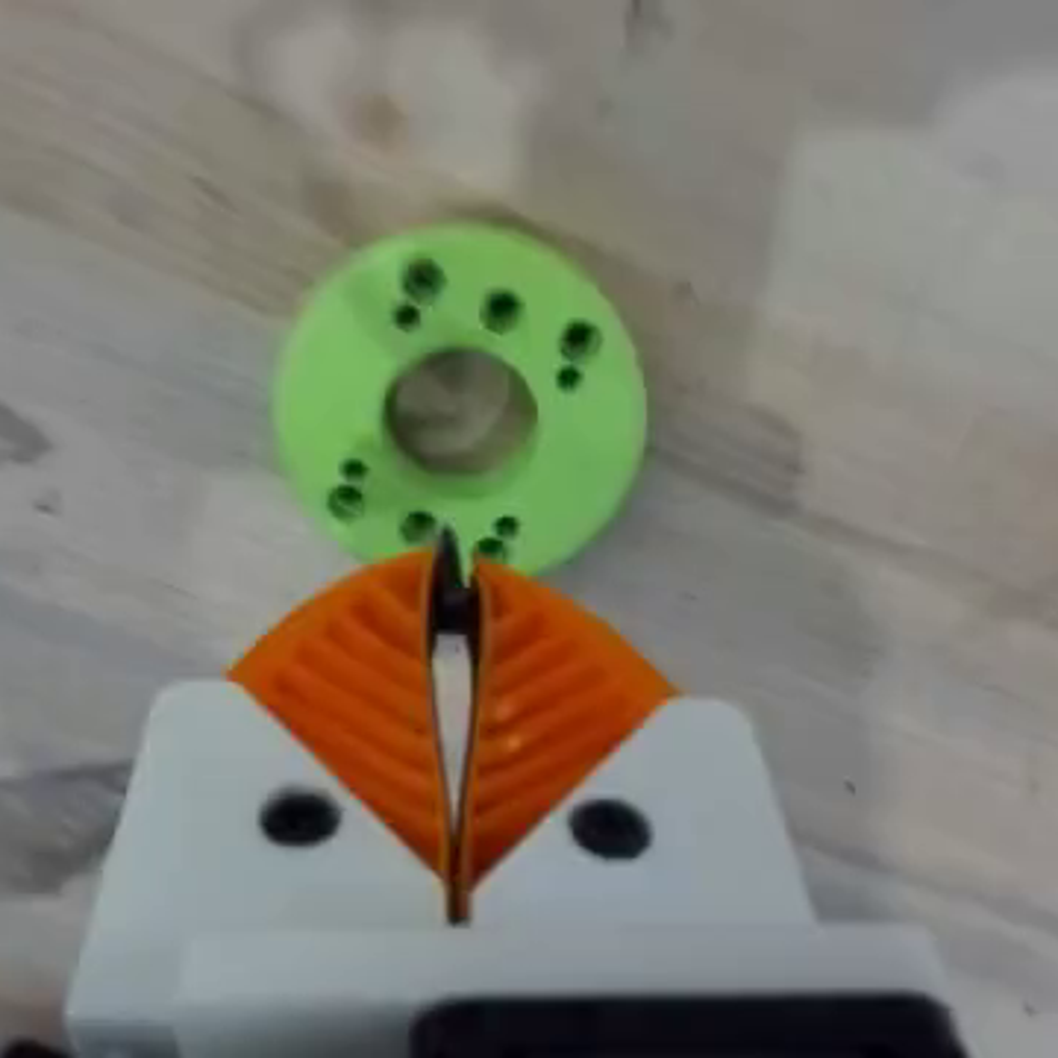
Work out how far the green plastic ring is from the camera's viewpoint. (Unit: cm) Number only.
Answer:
24.8
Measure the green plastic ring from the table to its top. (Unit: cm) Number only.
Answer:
1.8
